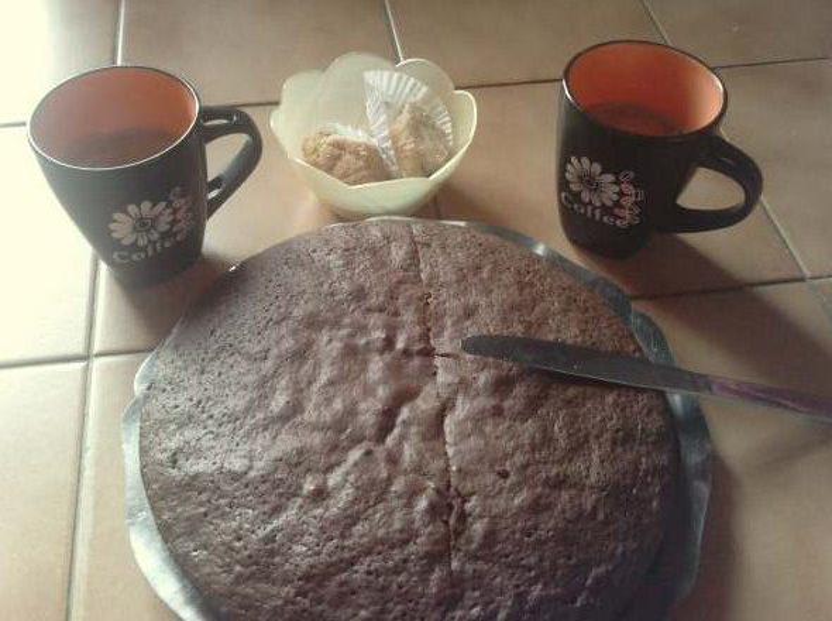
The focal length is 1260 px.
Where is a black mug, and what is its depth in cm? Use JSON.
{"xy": [138, 165], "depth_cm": 61.9}
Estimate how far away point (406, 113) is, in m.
0.731
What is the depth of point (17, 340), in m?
0.678
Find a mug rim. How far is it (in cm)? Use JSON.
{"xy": [120, 165], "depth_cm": 64.8}
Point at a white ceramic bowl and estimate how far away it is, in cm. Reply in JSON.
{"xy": [350, 110], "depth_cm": 76.4}
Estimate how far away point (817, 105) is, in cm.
83.1
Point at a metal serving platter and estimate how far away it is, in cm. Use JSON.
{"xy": [664, 565], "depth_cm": 58.6}
